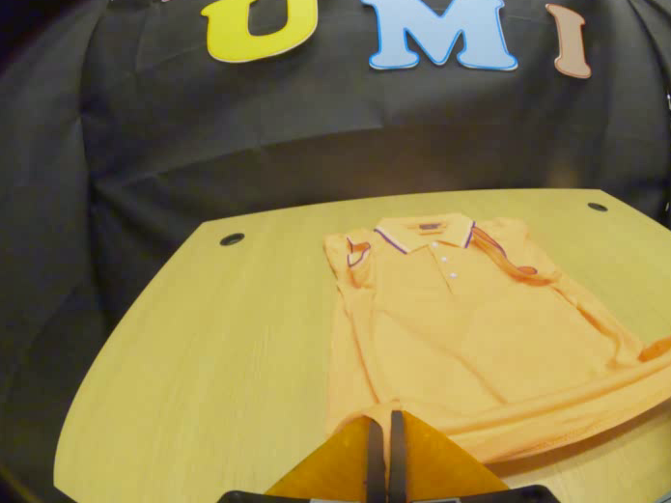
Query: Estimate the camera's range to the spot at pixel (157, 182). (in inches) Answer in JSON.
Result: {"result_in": 31.9}
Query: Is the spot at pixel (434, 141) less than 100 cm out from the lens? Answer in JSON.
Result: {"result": true}
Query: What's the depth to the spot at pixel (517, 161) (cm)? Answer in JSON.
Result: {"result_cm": 69.2}
